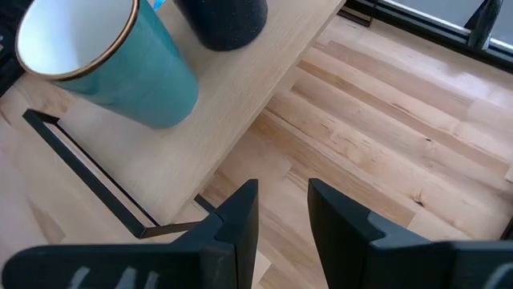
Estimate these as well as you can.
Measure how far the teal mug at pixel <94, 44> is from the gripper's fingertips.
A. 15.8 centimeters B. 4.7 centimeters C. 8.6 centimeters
A
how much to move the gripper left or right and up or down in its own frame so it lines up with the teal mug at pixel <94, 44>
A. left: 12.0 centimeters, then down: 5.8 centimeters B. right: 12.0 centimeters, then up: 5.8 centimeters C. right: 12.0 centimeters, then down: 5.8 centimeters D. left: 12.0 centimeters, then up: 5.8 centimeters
D
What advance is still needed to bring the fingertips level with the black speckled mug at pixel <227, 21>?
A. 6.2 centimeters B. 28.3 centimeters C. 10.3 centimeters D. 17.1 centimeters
D
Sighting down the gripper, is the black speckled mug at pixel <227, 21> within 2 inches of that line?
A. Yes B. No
B
